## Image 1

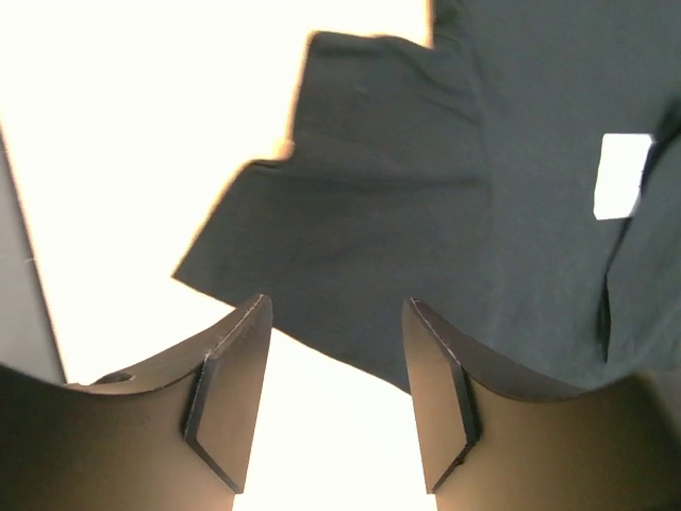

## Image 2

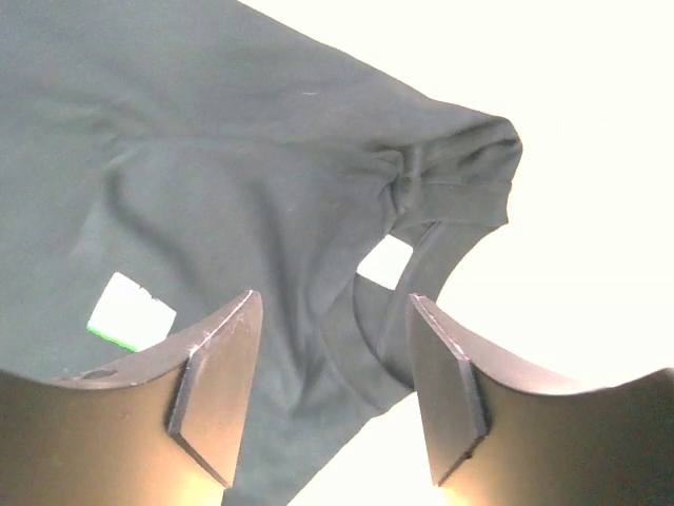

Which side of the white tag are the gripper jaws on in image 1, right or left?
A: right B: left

B: left

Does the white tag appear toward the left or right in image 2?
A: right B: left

B: left

